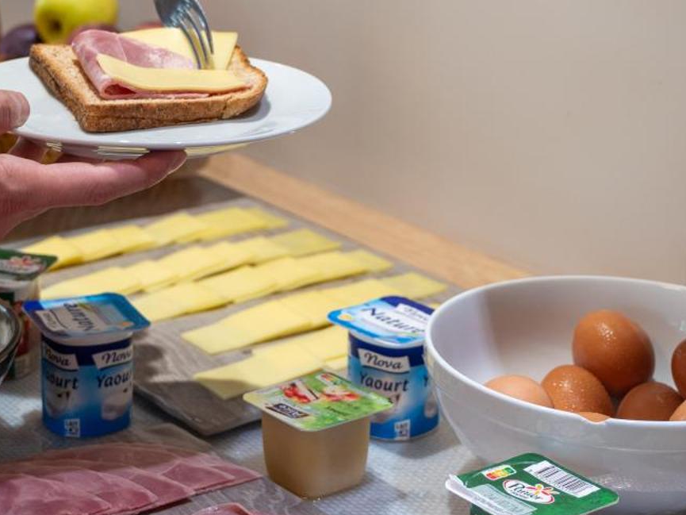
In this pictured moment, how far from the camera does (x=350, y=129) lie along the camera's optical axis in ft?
5.45

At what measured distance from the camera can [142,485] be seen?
1.01 m

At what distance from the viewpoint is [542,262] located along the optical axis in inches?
58.7

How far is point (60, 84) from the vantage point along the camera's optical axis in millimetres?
1139

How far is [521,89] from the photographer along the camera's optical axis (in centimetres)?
146

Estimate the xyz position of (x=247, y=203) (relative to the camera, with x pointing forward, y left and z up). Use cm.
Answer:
(157, 10, 5)

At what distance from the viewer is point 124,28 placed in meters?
1.85

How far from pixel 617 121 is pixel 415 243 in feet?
0.90

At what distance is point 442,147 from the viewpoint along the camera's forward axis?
156 centimetres

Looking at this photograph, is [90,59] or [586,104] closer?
[90,59]

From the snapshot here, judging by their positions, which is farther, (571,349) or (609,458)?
(571,349)

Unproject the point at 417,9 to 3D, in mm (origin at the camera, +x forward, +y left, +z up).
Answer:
(1530, -73, 243)

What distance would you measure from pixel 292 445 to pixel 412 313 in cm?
18

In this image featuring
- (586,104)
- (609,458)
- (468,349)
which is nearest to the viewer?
(609,458)

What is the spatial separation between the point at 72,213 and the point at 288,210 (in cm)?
23

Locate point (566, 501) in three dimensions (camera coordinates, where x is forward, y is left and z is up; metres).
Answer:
(0.90, -0.12, -0.14)

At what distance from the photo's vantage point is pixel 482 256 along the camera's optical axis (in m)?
1.54

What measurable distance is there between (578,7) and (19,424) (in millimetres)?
609

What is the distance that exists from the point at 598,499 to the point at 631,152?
21.1 inches

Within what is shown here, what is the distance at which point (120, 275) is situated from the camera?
136 centimetres

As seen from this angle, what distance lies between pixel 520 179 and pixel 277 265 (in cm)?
26

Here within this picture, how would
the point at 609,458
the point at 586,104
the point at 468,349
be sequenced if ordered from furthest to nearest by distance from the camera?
1. the point at 586,104
2. the point at 468,349
3. the point at 609,458

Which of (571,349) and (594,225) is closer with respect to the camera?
(571,349)
